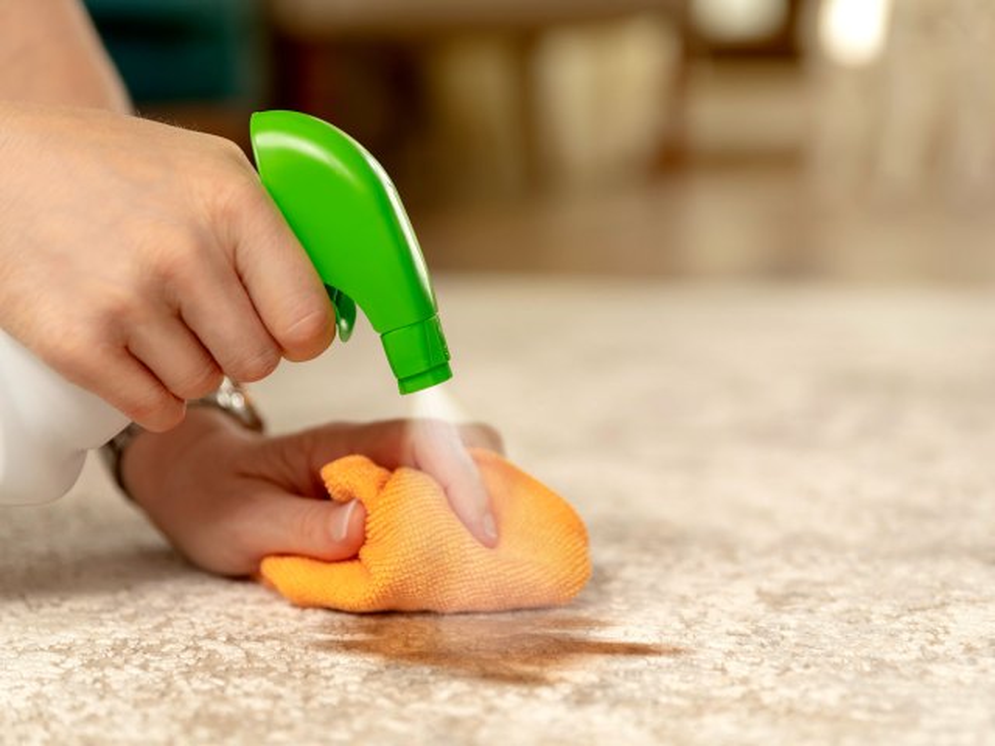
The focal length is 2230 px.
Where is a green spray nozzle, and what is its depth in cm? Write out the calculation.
Pixel: (353, 240)
Endpoints: (279, 112), (440, 383)
Apparent size = √((440 - 279)² + (383 - 112)²) = 315 px
Physical size ≈ 11.2 cm
Distance = focal length × physical size / apparent size = 2230 × 11.2 / 315 = 79.3 cm
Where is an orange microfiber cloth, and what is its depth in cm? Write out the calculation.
Pixel: (440, 547)
Endpoints: (263, 560), (586, 541)
Apparent size = √((586 - 263)² + (560 - 541)²) = 324 px
Physical size ≈ 12.5 cm
Distance = focal length × physical size / apparent size = 2230 × 12.5 / 324 = 86.0 cm
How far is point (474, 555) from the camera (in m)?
0.851
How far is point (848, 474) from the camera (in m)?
1.087
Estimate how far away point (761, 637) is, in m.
0.826
